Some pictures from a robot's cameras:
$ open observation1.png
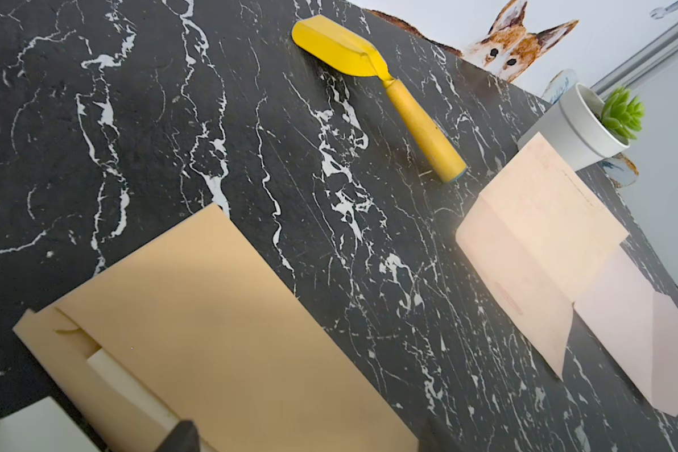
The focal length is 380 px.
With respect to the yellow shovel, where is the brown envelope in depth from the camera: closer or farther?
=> closer
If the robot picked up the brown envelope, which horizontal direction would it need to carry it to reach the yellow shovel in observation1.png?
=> right
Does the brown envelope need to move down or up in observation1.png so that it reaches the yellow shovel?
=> up
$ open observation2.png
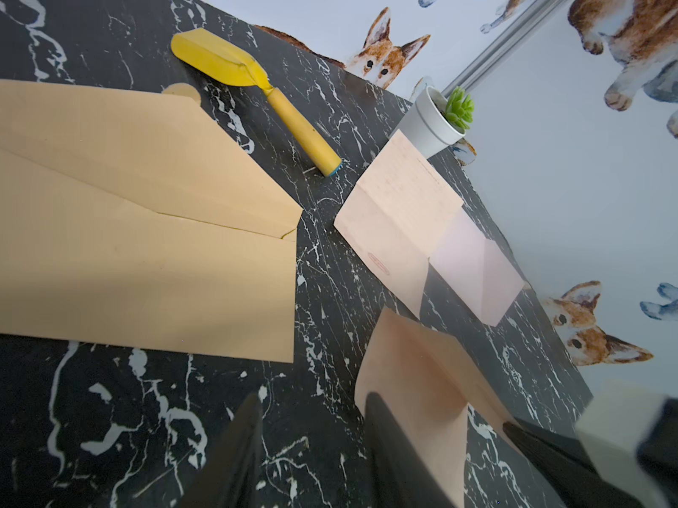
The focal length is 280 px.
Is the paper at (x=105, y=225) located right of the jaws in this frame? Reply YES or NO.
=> NO
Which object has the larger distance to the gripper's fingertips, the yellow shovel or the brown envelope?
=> the yellow shovel
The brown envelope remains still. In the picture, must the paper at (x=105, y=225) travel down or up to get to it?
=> down
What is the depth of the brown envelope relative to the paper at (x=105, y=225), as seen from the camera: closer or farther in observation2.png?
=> farther
